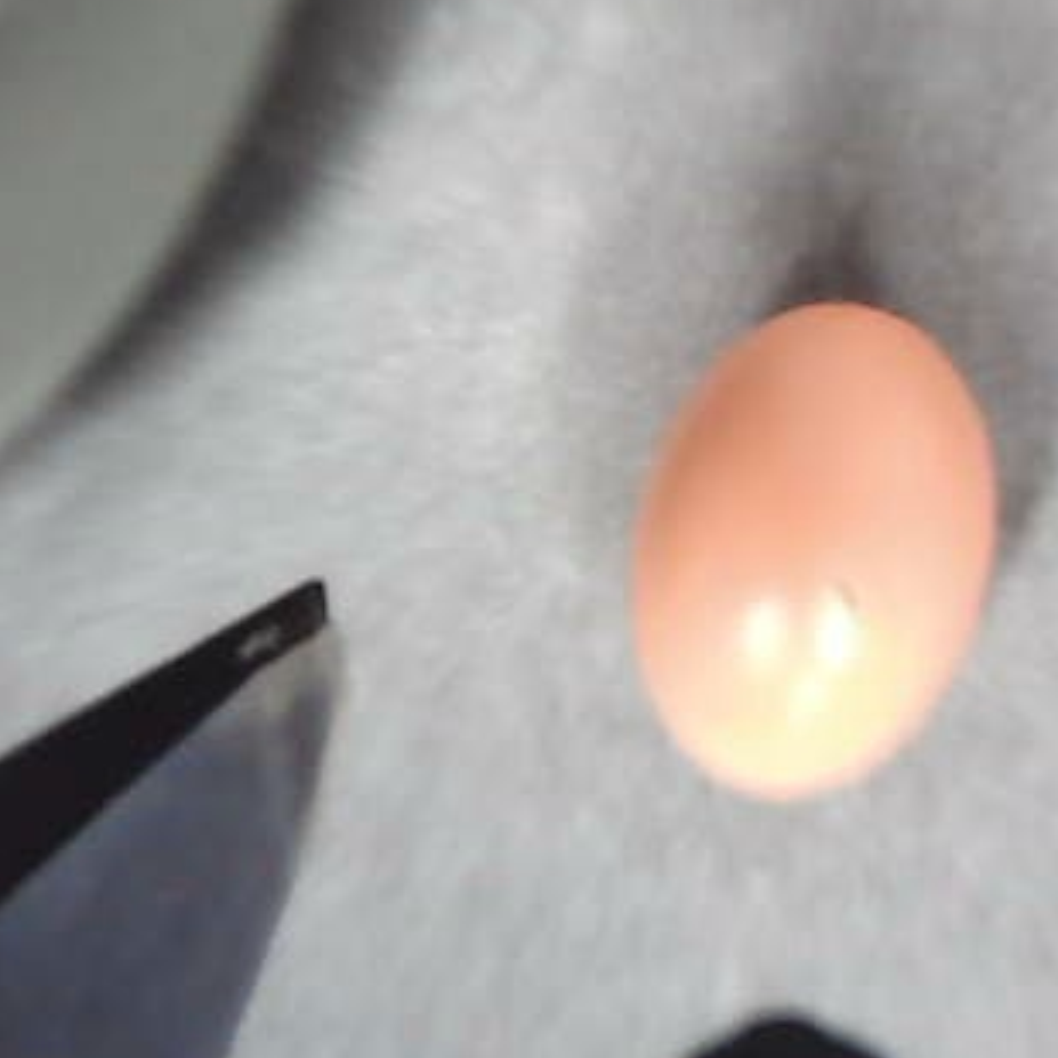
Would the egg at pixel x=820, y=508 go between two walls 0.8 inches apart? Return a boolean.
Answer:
false
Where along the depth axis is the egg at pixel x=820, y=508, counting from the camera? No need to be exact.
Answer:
roughly 7 inches
